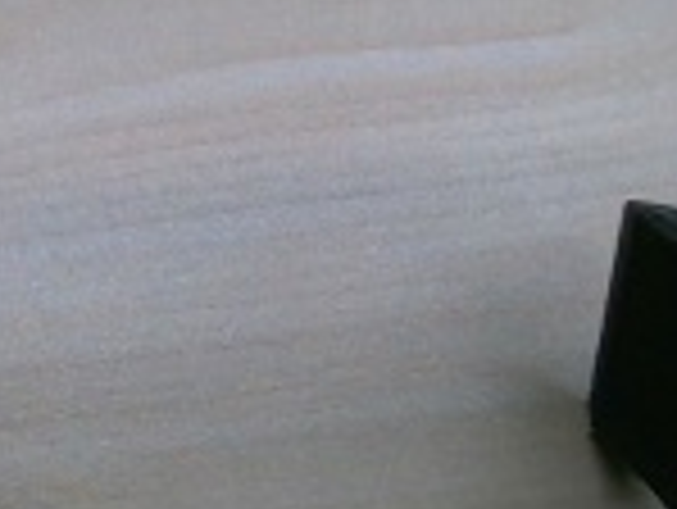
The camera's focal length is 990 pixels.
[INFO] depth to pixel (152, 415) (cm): 10.4
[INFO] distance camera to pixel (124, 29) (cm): 12.4
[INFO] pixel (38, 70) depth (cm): 11.9
